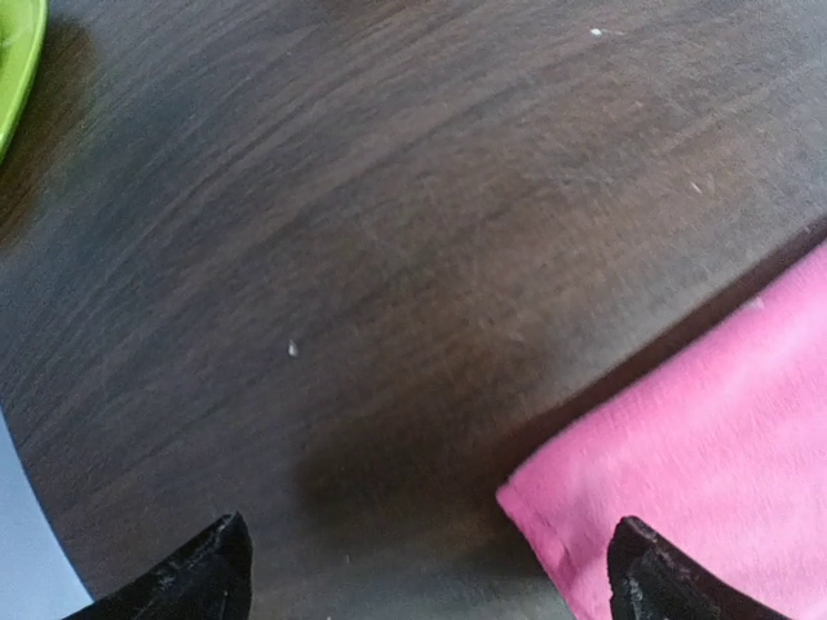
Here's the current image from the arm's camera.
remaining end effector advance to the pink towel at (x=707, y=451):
0.011m
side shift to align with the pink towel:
0.074m to the right
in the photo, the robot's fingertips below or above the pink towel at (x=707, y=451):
below
